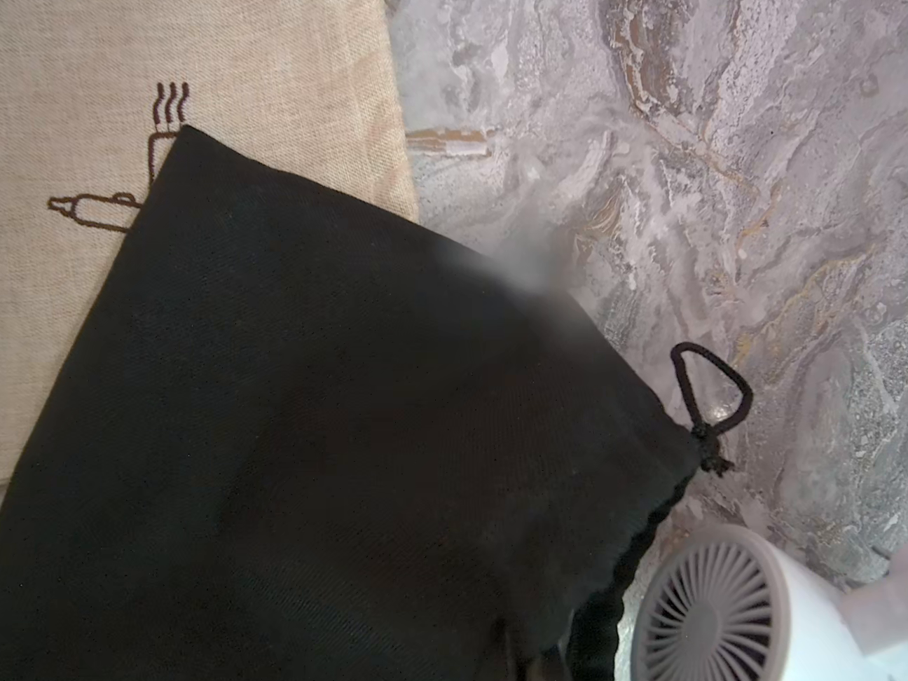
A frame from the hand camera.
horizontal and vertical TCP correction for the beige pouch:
Left 20.1 cm / up 10.3 cm.
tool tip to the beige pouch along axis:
16.3 cm.
